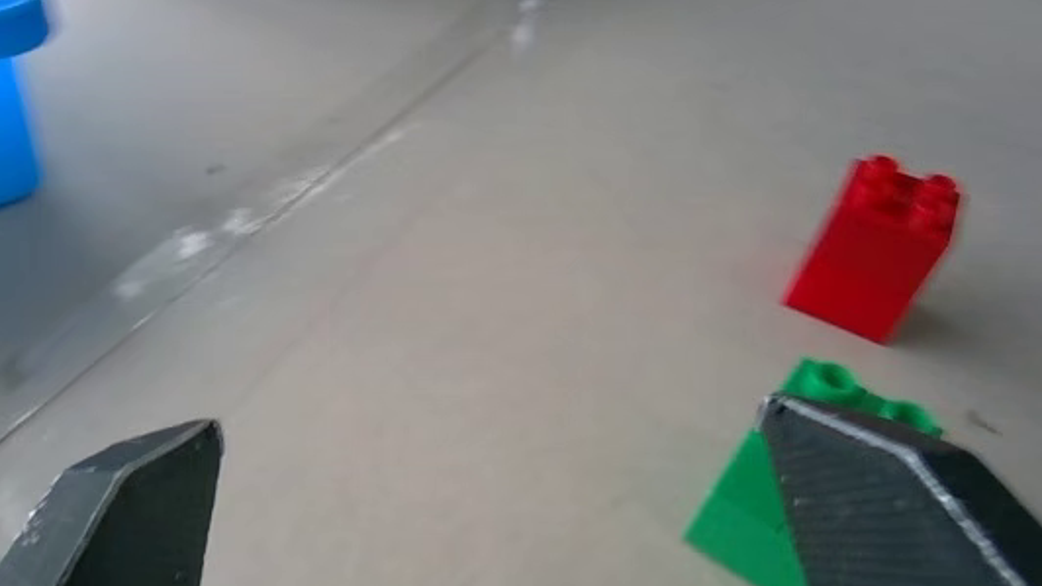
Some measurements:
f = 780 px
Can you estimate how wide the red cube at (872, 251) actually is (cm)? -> 3.1 centimetres.
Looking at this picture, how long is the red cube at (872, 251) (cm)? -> 4.7 centimetres.
